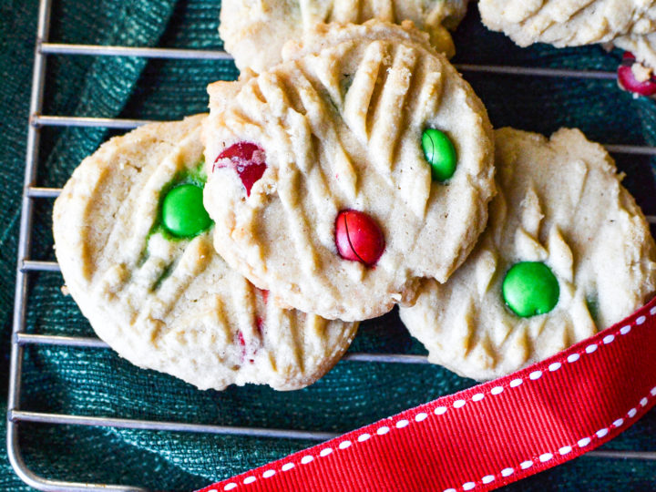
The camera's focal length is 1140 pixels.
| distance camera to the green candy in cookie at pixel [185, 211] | 0.259m |
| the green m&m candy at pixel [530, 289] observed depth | 0.261m |
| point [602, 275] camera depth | 0.266m |
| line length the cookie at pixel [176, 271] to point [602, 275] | 0.099m |
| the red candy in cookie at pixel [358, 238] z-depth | 0.244m |
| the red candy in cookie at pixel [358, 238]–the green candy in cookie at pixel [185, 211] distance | 0.042m |
